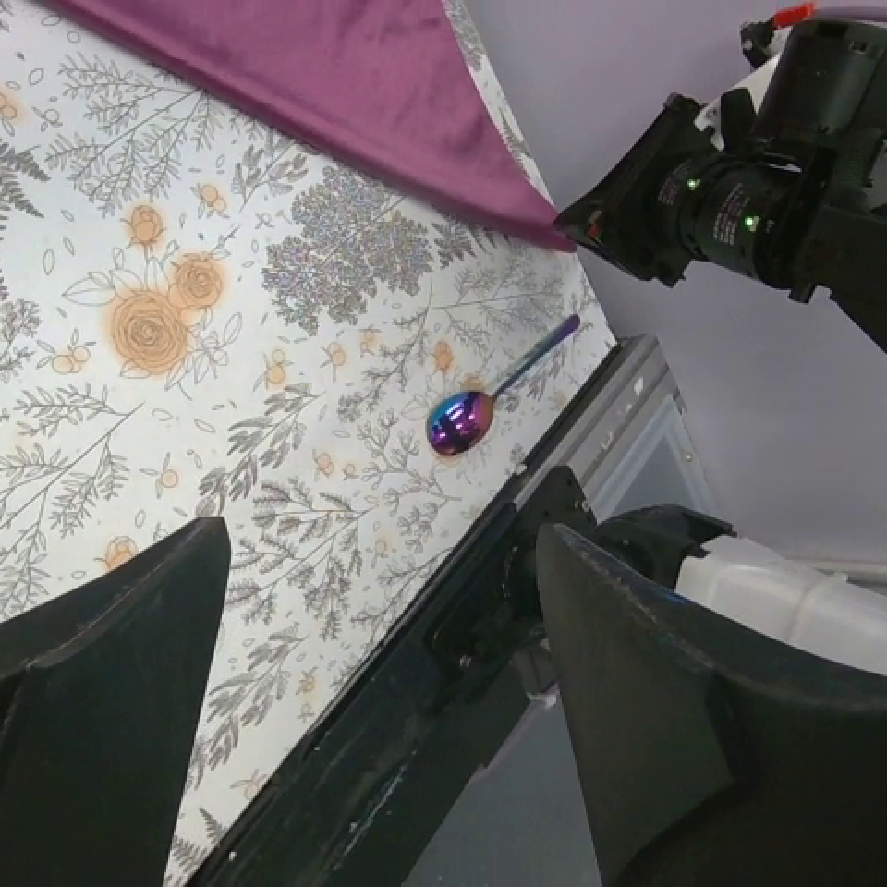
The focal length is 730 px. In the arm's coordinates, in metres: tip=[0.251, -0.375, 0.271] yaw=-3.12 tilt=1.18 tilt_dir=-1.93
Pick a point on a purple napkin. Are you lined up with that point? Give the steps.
Purple napkin: at (366, 78)
Going straight down, the gripper lands at: (26, 547)
Gap right in the picture: about 0.181 m
Gap up in the picture: about 0.311 m
Picture right, in the arm's axes = (cos(yaw), sin(yaw)) = (cos(-3.12), sin(-3.12)) = (-1.000, -0.022)
Picture up, in the arm's axes = (-sin(yaw), cos(yaw)) = (0.022, -1.000)
Move = gap right * picture right + gap up * picture up = 0.181 * (-1.000, -0.022) + 0.311 * (0.022, -1.000) = (-0.174, -0.315) m
Goal = tip + move = (0.251, -0.375) + (-0.174, -0.315) = (0.077, -0.690) m
Length of the move = sqrt((-0.174)^2 + (-0.315)^2) = 0.360 m
Lined up (within 0.02 m)? 0.360 >= 0.02, so no
